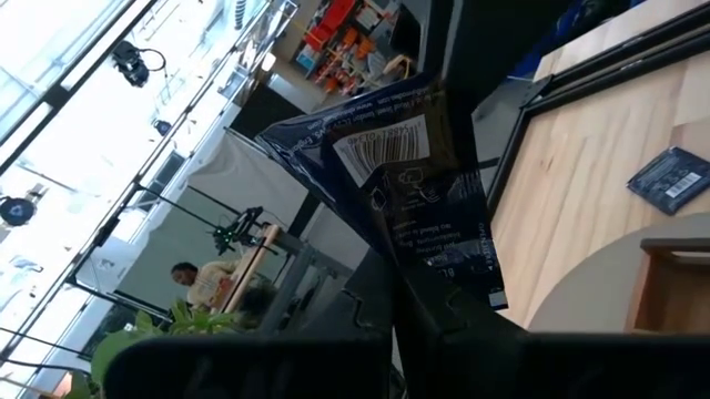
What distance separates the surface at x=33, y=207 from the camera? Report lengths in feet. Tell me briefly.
The depth is 10.2 ft.

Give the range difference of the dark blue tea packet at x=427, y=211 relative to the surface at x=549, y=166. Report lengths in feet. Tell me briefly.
Around -1.6 ft, I think.

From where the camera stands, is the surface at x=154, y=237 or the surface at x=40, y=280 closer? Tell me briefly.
The surface at x=40, y=280, it seems.

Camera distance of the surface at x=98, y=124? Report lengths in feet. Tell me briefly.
Roughly 11.7 ft.

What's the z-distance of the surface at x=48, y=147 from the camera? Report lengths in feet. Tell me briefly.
That's 10.4 ft.

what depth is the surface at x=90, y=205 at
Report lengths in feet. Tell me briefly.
That's 11.8 ft.

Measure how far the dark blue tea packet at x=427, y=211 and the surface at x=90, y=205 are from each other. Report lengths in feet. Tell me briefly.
Roughly 14.5 ft in a straight line.

